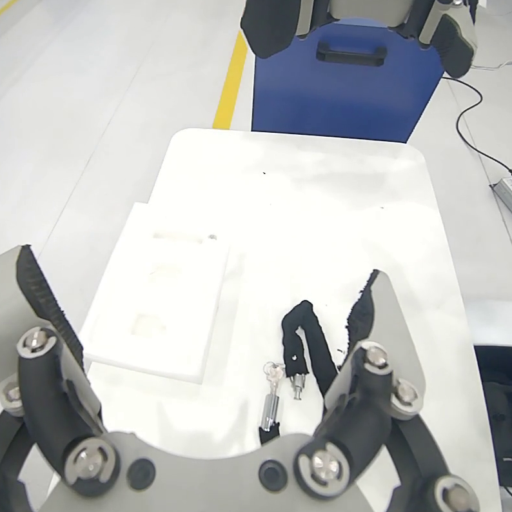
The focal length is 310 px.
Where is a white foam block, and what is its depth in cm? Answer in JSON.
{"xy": [152, 312], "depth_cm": 49.4}
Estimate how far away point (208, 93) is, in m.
1.90
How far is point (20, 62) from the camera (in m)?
2.29
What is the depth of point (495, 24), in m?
2.27
